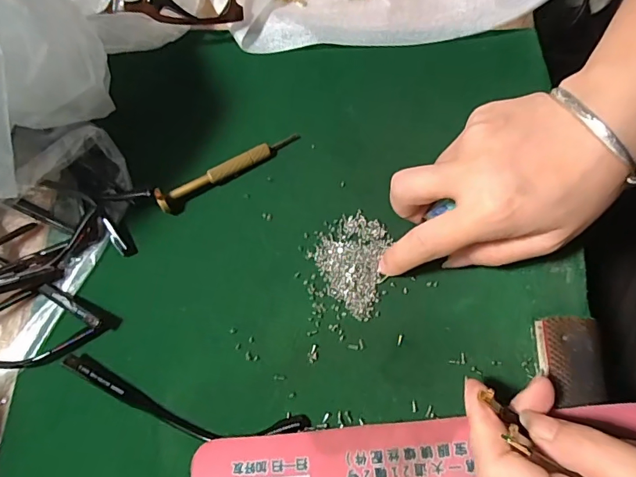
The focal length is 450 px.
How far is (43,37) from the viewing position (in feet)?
0.69

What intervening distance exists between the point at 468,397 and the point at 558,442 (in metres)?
0.04

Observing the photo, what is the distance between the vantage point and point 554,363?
0.24 meters

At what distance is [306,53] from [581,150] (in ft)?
0.61

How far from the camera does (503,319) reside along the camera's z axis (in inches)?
9.83

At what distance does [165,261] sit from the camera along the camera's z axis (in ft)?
0.88

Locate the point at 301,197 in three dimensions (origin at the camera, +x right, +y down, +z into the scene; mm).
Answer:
(-10, -25, 277)

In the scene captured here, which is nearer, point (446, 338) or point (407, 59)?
point (446, 338)

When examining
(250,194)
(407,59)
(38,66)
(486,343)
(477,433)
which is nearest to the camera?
(477,433)

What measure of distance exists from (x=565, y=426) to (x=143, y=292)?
0.735 feet

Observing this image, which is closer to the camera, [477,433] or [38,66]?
[477,433]

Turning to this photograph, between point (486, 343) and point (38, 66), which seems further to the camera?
point (486, 343)

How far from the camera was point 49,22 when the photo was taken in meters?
0.21

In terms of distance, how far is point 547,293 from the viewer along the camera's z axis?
0.25 m

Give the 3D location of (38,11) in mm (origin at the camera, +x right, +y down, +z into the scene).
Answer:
(-129, -105, 207)

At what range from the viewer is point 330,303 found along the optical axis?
0.25 metres

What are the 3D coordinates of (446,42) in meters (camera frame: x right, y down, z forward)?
(0.088, -0.134, 0.307)

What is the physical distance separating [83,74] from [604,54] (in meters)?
0.26

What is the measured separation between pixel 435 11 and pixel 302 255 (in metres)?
0.20

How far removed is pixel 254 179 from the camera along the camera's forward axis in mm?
281

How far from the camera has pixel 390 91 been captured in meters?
0.30

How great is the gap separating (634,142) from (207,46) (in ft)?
0.86

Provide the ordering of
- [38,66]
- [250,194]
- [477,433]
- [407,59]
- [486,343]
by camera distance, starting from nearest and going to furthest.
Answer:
1. [477,433]
2. [38,66]
3. [486,343]
4. [250,194]
5. [407,59]
